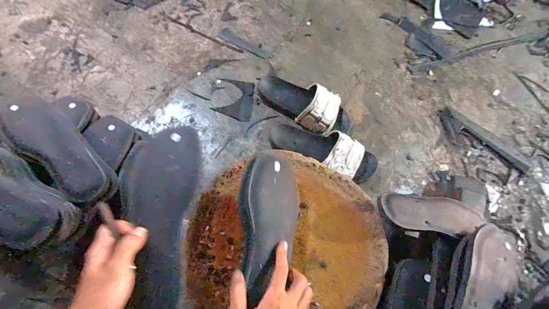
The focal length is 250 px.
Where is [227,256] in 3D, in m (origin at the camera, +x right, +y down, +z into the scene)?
(-0.083, 0.182, 0.449)

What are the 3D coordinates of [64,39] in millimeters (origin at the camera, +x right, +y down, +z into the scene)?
(-590, -322, 708)

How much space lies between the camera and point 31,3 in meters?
0.755

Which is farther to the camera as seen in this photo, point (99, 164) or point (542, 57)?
point (542, 57)

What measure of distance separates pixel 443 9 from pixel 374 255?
85.2cm

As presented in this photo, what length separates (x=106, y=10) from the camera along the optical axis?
785 millimetres

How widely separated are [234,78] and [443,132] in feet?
1.924

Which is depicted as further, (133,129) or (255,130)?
(255,130)

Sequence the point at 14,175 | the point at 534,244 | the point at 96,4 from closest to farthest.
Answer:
the point at 14,175, the point at 534,244, the point at 96,4

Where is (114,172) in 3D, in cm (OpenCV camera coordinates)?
(-30.0, 3.4, 47.1)

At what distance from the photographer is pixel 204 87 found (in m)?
0.668

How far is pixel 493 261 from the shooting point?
0.399 m

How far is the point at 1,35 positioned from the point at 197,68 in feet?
1.783

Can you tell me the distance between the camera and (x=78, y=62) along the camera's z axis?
68.0cm

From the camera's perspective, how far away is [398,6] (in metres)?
0.834

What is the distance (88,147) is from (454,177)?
2.605 feet

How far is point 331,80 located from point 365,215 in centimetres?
38.0

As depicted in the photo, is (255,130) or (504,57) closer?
(255,130)

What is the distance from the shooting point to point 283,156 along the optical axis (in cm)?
51.1

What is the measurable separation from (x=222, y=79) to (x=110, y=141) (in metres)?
0.314

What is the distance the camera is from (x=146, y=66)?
2.265 feet

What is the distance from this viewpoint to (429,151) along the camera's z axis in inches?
25.92

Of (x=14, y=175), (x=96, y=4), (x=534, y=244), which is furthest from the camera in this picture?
(x=96, y=4)
